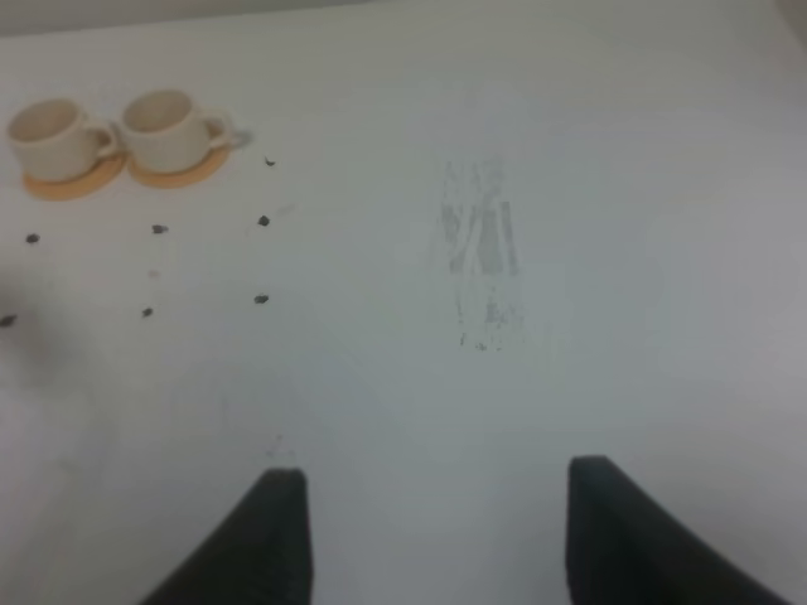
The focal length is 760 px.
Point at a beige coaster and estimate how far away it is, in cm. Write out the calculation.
Location: (54, 192)
Edges: (28, 191), (119, 171)
Apparent span = sqrt((119 - 28)^2 + (191 - 171)^2) = 93 px
True span ≈ 6.5 cm
Depth = focal length * true span / apparent span = 760 * 6.5 / 93 = 53.1 cm
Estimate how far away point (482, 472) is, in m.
0.383
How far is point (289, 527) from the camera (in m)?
0.106
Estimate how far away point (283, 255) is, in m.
0.497
